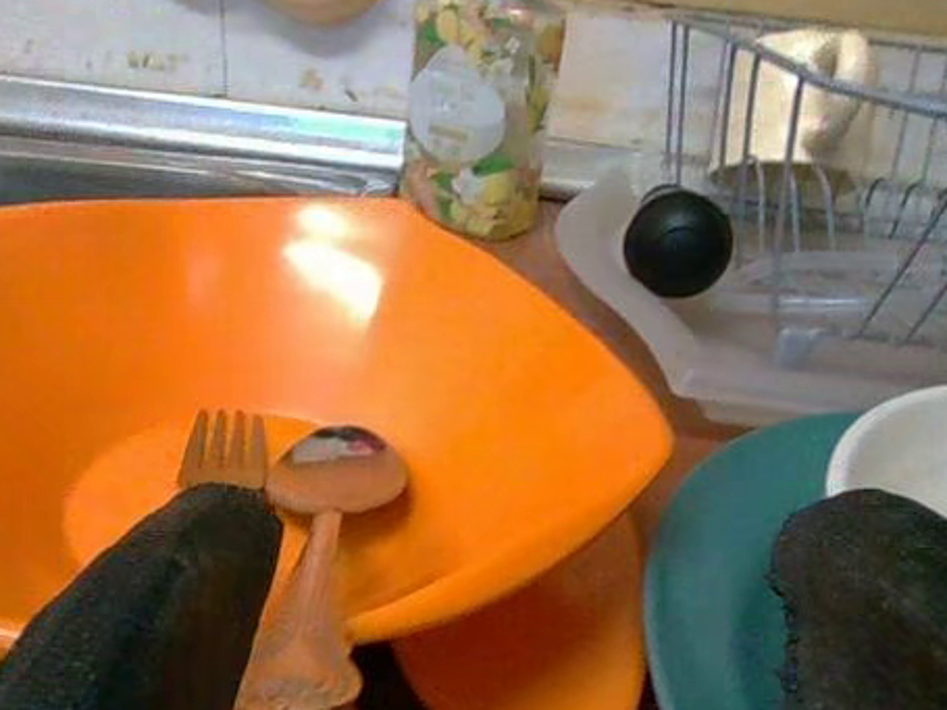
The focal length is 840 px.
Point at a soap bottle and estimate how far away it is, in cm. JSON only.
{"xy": [490, 40], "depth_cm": 42.9}
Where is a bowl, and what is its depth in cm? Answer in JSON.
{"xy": [521, 442], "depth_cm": 22.3}
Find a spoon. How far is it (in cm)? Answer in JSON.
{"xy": [342, 469], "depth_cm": 23.7}
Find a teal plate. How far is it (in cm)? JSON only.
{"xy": [710, 609], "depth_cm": 19.4}
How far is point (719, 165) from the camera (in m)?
0.470
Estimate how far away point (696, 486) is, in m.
0.229
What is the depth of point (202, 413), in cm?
26.4
